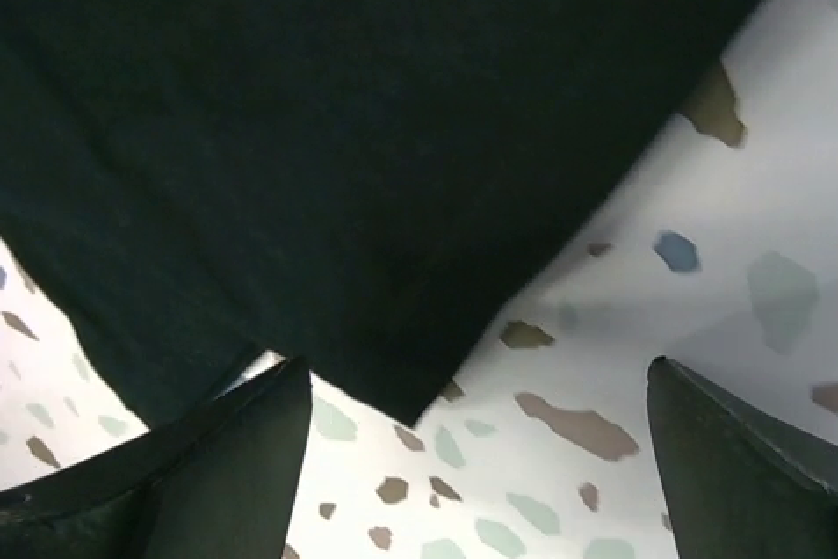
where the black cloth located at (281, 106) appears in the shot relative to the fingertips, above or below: above
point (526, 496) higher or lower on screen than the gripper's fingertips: lower
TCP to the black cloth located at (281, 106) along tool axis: 2 inches
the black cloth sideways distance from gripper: 2 inches left
